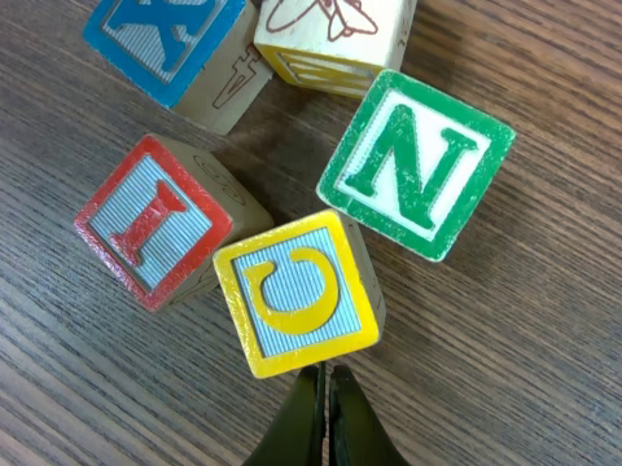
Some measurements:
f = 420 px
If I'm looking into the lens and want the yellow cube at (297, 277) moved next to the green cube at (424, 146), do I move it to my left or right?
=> left
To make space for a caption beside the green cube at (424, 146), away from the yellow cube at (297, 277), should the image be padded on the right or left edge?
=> right
